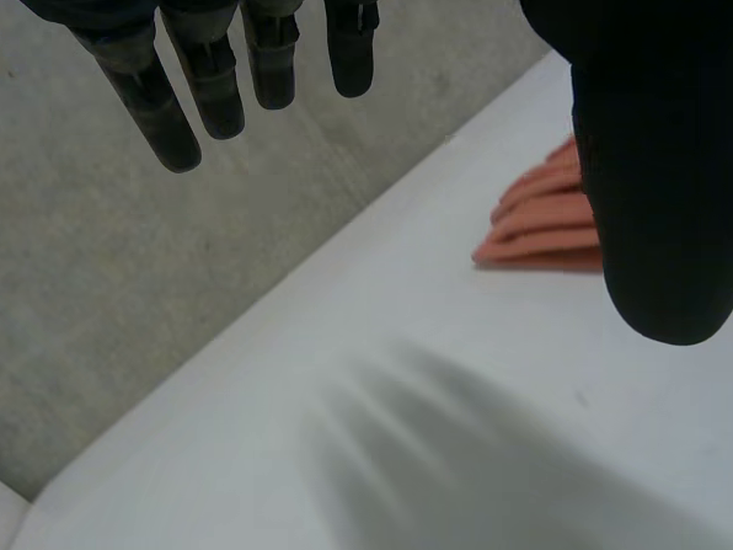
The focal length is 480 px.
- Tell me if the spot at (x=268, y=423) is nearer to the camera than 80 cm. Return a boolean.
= true
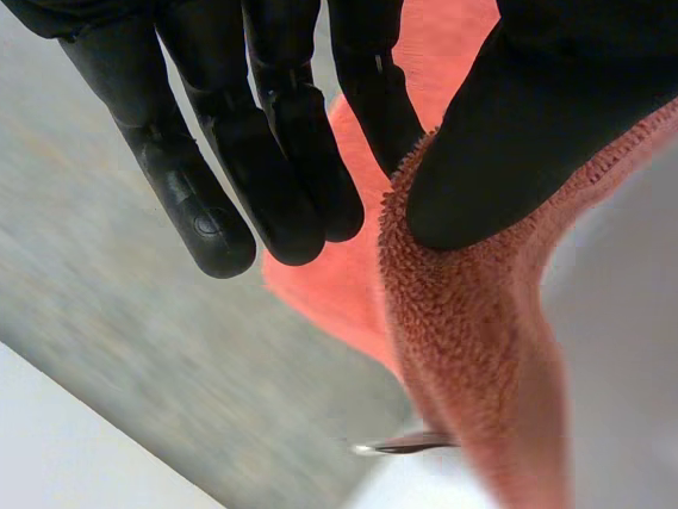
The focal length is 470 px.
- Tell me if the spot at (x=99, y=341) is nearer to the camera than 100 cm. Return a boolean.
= true
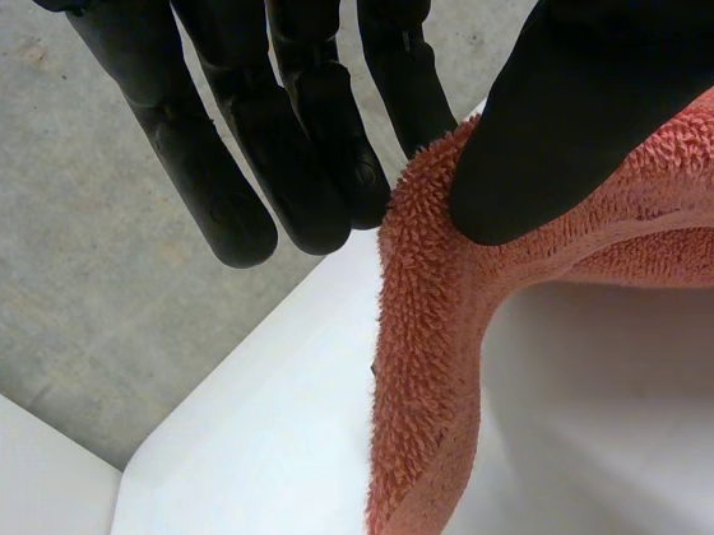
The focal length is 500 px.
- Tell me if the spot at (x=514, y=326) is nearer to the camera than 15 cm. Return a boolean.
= false
